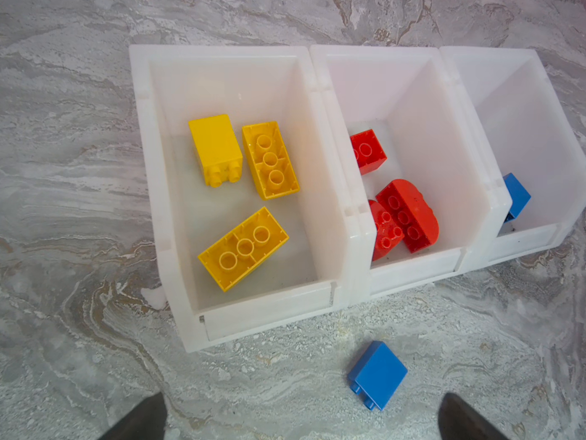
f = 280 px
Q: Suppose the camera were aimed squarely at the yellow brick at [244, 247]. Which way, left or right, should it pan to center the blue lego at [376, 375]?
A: Right.
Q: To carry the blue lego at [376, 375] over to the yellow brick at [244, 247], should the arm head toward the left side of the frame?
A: Yes.
